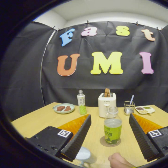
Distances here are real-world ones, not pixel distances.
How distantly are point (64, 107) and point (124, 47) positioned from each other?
979mm

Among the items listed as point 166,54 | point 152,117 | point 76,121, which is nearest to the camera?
point 76,121

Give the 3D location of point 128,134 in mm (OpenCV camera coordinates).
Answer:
(184, 291, 238)

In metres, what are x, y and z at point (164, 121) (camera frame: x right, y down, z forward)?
(0.464, 0.284, 0.196)

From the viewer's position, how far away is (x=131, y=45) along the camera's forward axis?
641mm

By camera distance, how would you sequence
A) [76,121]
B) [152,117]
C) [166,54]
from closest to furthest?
[76,121]
[152,117]
[166,54]

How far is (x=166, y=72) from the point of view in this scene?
44.6 cm

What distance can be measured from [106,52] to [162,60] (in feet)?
2.351

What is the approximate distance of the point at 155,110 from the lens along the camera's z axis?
36.8cm

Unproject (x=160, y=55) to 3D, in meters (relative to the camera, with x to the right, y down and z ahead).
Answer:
(0.857, -0.431, 0.472)

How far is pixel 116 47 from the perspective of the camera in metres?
0.710

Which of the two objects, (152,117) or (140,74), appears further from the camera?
(140,74)

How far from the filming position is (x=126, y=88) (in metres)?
0.668

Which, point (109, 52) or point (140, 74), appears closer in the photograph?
point (140, 74)

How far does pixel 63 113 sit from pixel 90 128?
0.286 metres

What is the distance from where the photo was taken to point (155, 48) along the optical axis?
49.3cm

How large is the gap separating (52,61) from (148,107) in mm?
1324

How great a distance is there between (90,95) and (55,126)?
0.520 meters

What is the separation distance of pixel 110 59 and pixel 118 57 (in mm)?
87

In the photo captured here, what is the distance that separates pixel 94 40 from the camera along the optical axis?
31.33 inches

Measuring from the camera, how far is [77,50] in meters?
0.866

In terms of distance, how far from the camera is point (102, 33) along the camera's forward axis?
76.1 centimetres
